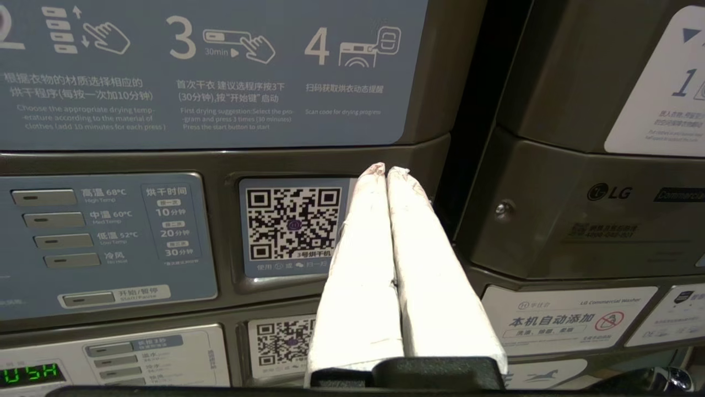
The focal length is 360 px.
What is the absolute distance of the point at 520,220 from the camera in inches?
12.16

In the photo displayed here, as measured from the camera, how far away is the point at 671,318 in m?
0.420

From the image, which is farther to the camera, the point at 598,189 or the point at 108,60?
the point at 598,189

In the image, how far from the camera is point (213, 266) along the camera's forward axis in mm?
247

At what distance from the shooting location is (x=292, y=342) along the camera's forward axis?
0.327 m

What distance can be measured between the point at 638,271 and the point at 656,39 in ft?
0.763

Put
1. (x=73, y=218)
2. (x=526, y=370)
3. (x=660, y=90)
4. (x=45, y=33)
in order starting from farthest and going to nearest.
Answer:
(x=526, y=370), (x=660, y=90), (x=73, y=218), (x=45, y=33)

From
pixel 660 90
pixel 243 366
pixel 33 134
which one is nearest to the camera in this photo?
pixel 33 134

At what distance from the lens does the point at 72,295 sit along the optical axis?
231 mm

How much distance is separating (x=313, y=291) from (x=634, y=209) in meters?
0.278

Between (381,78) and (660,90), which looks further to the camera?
(660,90)

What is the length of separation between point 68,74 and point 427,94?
18.5 centimetres

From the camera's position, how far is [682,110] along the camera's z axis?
0.253 metres

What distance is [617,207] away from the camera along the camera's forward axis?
0.975ft

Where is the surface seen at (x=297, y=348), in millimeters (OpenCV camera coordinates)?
(-52, 137, 334)

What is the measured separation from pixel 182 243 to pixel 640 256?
40.0cm

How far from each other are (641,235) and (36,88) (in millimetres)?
443

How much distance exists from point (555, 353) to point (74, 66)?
1.669ft

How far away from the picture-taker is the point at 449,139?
27.2 centimetres

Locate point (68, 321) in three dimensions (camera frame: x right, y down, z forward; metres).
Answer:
(-0.195, 0.083, 0.243)

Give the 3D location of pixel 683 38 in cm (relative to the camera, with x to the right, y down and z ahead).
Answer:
(20.6, -10.1, 22.4)

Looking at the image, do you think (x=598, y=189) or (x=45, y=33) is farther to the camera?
(x=598, y=189)

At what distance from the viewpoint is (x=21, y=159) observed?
179mm
